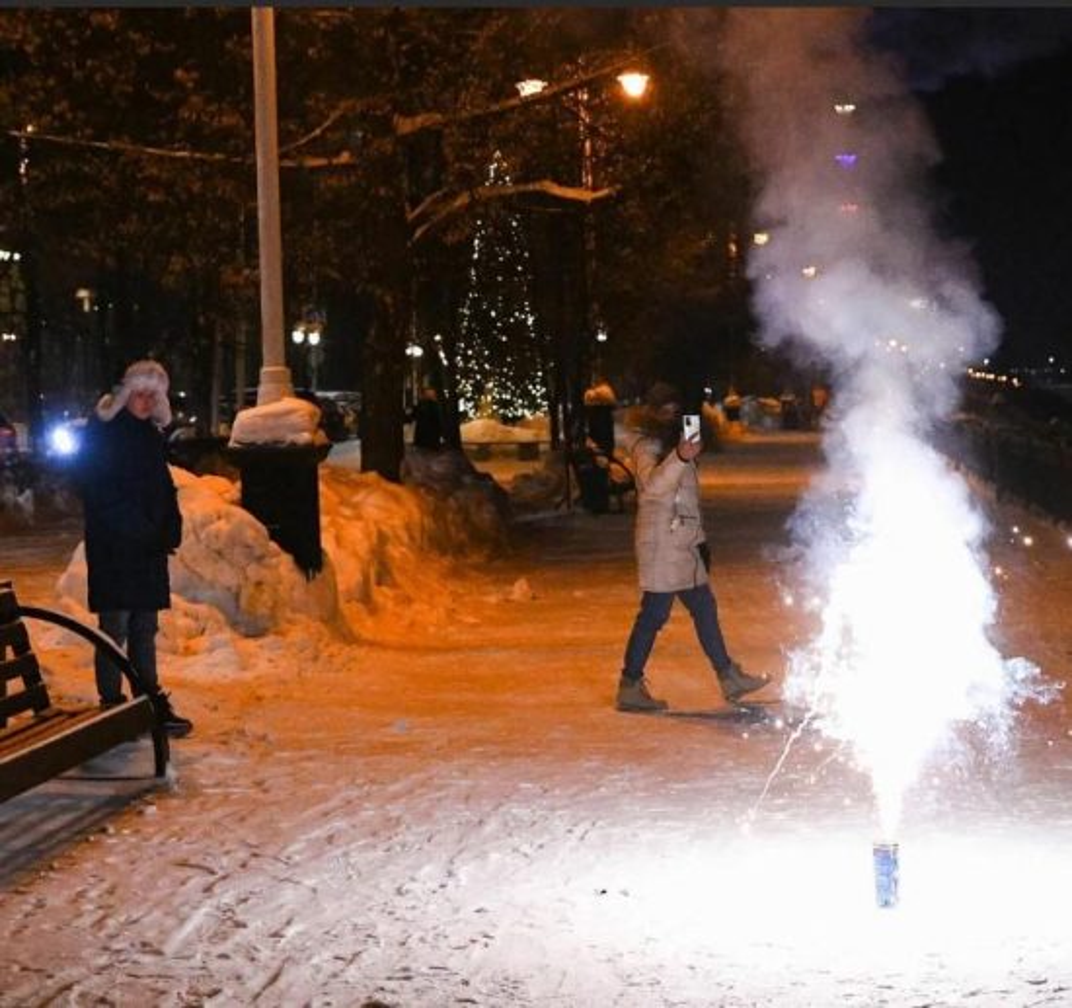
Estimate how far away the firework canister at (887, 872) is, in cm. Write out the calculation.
Edge pixels: (885, 843), (888, 908)
Real size ≈ 22.3 cm
Size in the image = √((888 − 885)² + (908 − 843)²) = 65 px
Focal length ≈ 1780 px
Depth = focal length × real size ÷ size in the image = 1780 × 22.3 ÷ 65 = 610.7 cm
